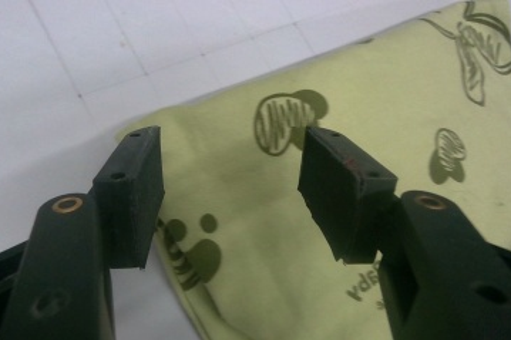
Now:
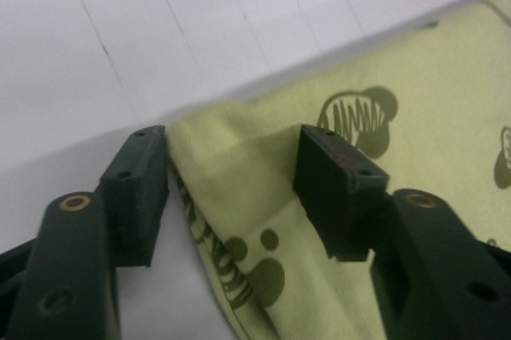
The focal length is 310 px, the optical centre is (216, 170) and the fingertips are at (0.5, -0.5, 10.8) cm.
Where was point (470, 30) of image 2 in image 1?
[405, 44]
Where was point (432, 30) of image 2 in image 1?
[365, 45]
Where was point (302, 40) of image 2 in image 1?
[254, 65]
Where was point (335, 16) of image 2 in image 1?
[285, 41]
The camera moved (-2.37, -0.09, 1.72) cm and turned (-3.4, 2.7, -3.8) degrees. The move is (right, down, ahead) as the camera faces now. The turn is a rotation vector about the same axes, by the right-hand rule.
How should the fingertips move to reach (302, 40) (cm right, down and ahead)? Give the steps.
Same point in image 1: (254, 65)
Lens distortion: small
Corrected for the turn = (254, 65) rotated by (3.4, -2.7, 3.8) degrees = (248, 47)
Shift in x = 248 − 302 = -54 px
Pixels from centre = 248 − 216 = 32 px
Depth = (focal length × move right − pixels from centre × move ahead) ÷ shift = (310 × (-2.37) − 32 × 1.72) ÷ (-54) = (-734.7 − 55.04) ÷ (-54) = -789.74 ÷ (-54) = 14.6 cm
Right of the camera = (x − centre x) × depth ÷ focal length = (302 − 216) × 14.6 ÷ 310 = 4.1 cm
Down from the camera = (y − centre y) × depth ÷ focal length = (40 − 170) × 14.6 ÷ 310 = -6.1 cm
From the fingertips = (right, down, depth) − fingertips = (4.1, -6.1, 14.6) − (0.5, -0.5, 10.8) = (3.6, -5.6, 3.8) cm
Would the fingertips close on that exact spot? no
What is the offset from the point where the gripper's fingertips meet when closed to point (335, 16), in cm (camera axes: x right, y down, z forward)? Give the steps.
Same point in image 1: (285, 41)
Lens distortion: small
Corrected for the turn = (285, 41) rotated by (3.4, -2.7, 3.8) degrees = (281, 25)
Shift in x = 281 − 335 = -54 px
Pixels from centre = 281 − 216 = 65 px
Depth = (focal length × move right − pixels from centre × move ahead) ÷ shift = (310 × (-2.37) − 65 × 1.72) ÷ (-54) = (-734.7 − 111.8) ÷ (-54) = -846.5 ÷ (-54) = 15.7 cm
Right of the camera = (x − centre x) × depth ÷ focal length = (335 − 216) × 15.7 ÷ 310 = 6.0 cm
Down from the camera = (y − centre y) × depth ÷ focal length = (16 − 170) × 15.7 ÷ 310 = -7.8 cm
From the fingertips = (right, down, depth) − fingertips = (6.0, -7.8, 15.7) − (0.5, -0.5, 10.8) = (5.5, -7.3, 4.9) cm
Would the fingertips close on that exact spot? no
